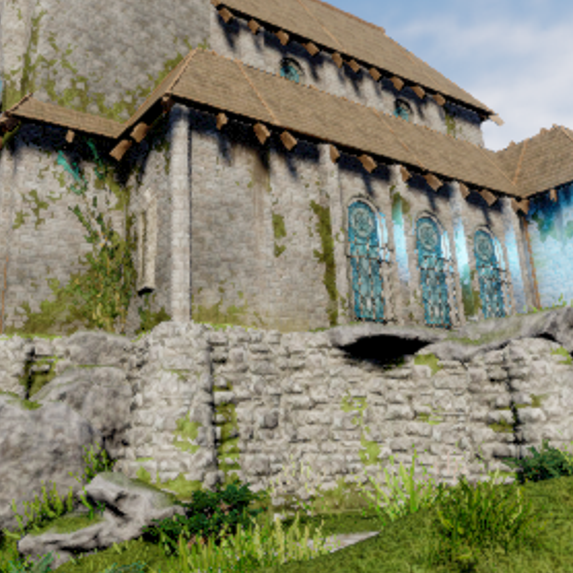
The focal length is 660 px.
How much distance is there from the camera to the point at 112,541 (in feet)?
39.5

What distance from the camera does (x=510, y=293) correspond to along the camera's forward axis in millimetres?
23900

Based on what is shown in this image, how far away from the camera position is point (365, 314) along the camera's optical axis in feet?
64.1

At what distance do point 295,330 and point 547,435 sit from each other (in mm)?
6541

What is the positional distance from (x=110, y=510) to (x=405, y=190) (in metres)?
13.3

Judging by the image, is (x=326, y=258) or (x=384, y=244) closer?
(x=326, y=258)

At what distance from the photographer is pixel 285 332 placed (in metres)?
17.3

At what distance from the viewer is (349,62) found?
84.7 feet

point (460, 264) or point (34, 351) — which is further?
point (460, 264)

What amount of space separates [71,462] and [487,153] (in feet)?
69.4

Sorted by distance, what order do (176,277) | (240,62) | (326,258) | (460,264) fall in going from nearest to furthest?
(176,277) < (326,258) < (240,62) < (460,264)

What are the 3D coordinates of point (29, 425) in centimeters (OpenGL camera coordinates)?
(-522, -276, -1358)

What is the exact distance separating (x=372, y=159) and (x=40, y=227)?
9939 mm

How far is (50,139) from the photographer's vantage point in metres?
17.7

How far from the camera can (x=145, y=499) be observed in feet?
40.0

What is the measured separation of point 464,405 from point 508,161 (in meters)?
14.7

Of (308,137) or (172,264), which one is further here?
(308,137)

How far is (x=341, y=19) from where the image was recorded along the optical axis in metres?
30.1

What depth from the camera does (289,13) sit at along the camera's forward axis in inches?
1018

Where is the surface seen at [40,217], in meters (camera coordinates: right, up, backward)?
(-6.48, 1.88, -17.13)

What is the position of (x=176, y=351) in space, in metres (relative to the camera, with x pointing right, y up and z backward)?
(-2.43, -1.36, -14.55)

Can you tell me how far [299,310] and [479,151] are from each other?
13.6 meters

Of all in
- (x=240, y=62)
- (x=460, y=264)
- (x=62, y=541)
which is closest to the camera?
(x=62, y=541)
